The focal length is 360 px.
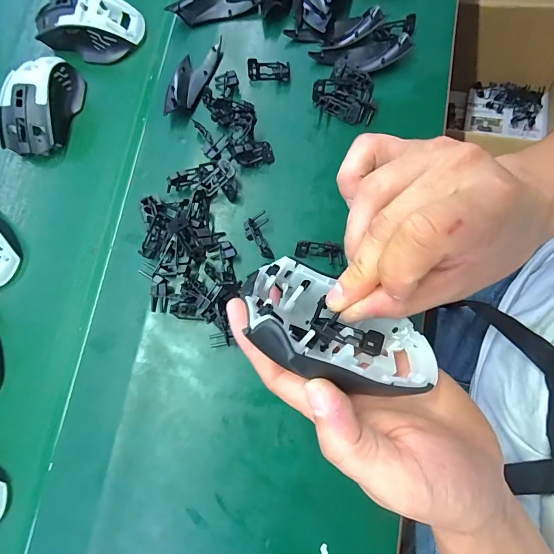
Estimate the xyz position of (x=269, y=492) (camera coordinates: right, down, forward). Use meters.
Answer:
(-0.006, 0.181, 0.303)

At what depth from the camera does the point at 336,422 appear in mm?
162

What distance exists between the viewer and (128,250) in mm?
345

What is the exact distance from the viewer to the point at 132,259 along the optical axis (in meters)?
0.342

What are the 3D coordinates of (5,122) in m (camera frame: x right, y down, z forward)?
(-0.268, -0.152, 0.354)

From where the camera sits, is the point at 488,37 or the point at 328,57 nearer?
the point at 328,57

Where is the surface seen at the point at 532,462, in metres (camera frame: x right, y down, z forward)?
(0.213, 0.155, 0.300)

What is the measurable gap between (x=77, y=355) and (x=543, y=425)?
0.409 meters

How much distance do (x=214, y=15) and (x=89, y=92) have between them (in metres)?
0.158

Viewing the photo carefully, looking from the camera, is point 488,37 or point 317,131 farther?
point 488,37

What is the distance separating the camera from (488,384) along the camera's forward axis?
0.342m

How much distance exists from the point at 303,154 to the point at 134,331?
9.24 inches

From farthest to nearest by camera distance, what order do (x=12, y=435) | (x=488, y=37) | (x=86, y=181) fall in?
1. (x=488, y=37)
2. (x=86, y=181)
3. (x=12, y=435)

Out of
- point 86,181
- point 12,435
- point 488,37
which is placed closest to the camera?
point 12,435

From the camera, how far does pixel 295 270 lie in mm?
211

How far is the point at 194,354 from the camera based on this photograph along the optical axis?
0.327 meters

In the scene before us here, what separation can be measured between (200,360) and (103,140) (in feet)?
0.834

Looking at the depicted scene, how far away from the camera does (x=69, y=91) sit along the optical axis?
0.372m

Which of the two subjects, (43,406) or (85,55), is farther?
(85,55)

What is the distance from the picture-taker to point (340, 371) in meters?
0.170

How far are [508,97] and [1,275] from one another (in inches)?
42.25

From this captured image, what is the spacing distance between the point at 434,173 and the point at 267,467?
0.869 ft

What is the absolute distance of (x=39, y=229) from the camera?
14.21 inches
